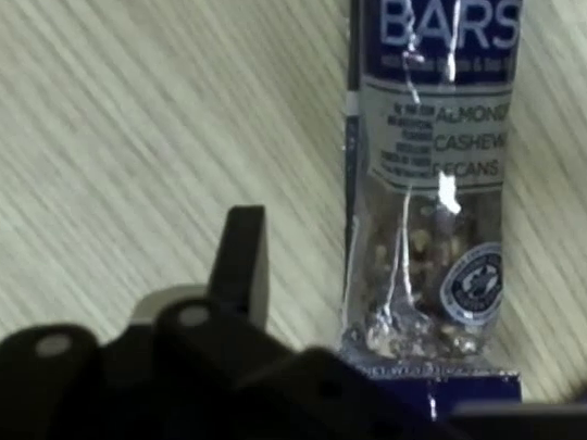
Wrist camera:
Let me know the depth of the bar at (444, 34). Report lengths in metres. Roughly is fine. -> 0.16 meters
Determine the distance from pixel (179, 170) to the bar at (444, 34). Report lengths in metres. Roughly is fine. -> 0.07 meters
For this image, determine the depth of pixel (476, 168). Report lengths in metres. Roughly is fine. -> 0.17 meters
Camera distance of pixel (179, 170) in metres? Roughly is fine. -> 0.19 meters
